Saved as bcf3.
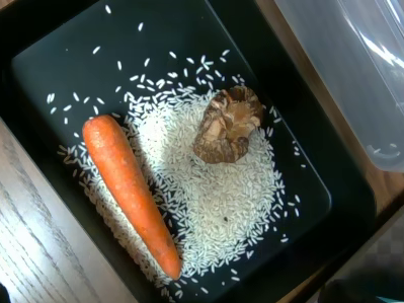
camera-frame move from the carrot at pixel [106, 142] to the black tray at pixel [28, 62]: 0.063 meters left, 0.063 meters up and 0.020 meters forward
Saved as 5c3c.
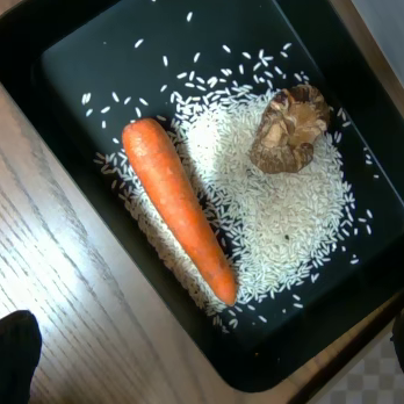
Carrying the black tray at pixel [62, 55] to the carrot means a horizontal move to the right in the frame.
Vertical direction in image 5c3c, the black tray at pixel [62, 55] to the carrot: down.
